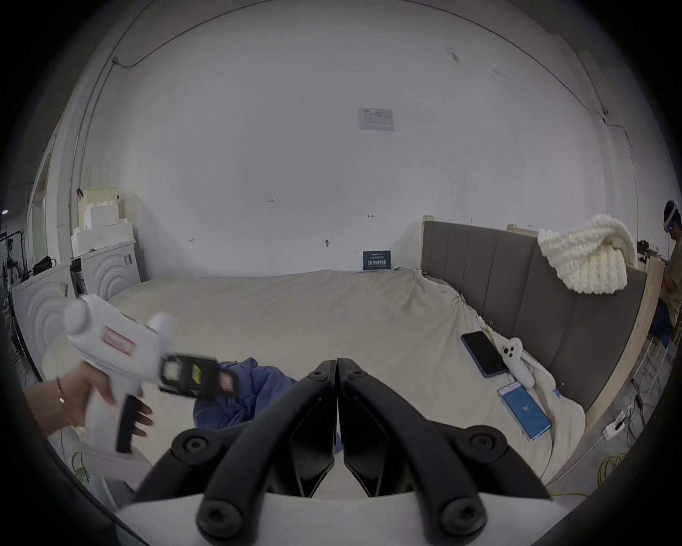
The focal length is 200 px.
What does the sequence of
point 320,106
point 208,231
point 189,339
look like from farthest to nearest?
point 208,231
point 320,106
point 189,339

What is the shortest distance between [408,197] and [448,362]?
102.0 cm

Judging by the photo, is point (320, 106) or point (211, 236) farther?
point (211, 236)

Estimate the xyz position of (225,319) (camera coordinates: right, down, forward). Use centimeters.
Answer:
(-42.1, 16.5, 64.5)

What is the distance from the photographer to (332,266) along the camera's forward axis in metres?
1.262

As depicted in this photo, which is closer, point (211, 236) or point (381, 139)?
point (381, 139)

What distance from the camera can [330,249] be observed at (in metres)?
1.233

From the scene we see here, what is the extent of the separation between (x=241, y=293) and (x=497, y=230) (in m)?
1.066

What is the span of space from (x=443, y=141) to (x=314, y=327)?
136.6cm

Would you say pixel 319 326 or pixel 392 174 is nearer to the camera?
pixel 319 326

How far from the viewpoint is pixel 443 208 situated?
1.176 metres

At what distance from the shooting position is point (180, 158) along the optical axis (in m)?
0.995

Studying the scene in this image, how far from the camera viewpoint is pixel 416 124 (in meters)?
1.014

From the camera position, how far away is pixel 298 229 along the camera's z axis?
1194mm

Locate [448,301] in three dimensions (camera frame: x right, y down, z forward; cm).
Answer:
(40.2, 10.4, 68.7)

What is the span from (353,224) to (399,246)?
0.321 m

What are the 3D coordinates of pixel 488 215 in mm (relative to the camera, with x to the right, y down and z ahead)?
(1080, -426, 1188)

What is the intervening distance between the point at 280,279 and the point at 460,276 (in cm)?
90.1

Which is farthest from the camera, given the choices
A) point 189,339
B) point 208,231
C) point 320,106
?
point 208,231

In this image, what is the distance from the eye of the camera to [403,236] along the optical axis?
122.1 cm

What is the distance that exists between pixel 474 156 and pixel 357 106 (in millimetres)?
876

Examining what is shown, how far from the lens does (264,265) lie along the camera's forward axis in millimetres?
1245

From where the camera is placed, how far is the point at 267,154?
3.452 ft
